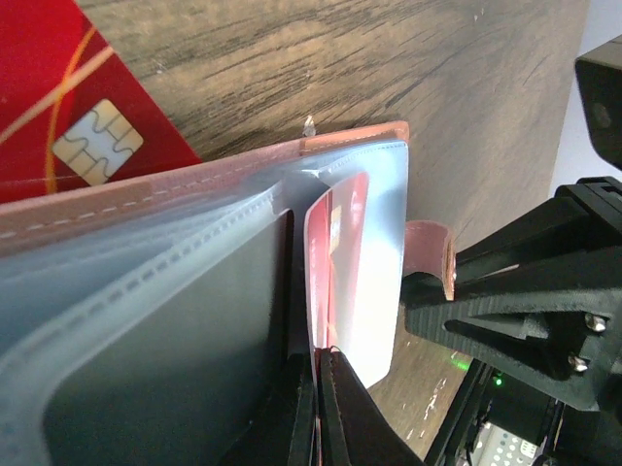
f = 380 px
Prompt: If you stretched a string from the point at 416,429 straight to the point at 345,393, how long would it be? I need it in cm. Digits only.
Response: 23.0

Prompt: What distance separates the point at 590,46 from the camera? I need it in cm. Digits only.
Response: 44.8

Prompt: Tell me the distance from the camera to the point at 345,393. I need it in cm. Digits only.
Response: 7.0

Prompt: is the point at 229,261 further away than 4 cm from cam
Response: Yep

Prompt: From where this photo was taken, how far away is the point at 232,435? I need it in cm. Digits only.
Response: 8.8

